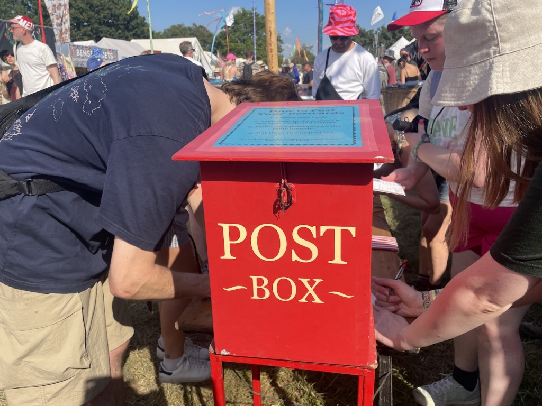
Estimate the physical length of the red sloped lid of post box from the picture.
50cm

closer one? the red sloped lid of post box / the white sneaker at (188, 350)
the red sloped lid of post box

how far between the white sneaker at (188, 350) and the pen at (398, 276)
84cm

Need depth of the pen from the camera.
157cm

